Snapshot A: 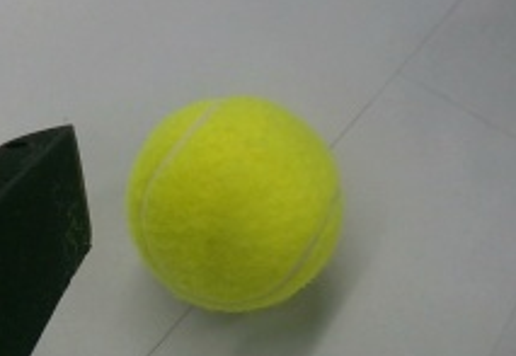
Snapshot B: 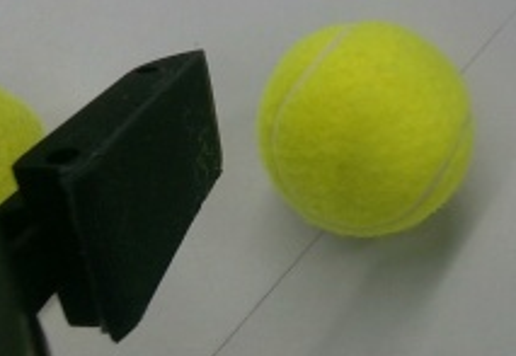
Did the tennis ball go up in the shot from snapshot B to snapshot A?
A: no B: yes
A: no
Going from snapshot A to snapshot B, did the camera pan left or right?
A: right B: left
B: left
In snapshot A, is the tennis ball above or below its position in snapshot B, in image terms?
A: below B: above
A: below
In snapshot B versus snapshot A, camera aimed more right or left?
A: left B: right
A: left
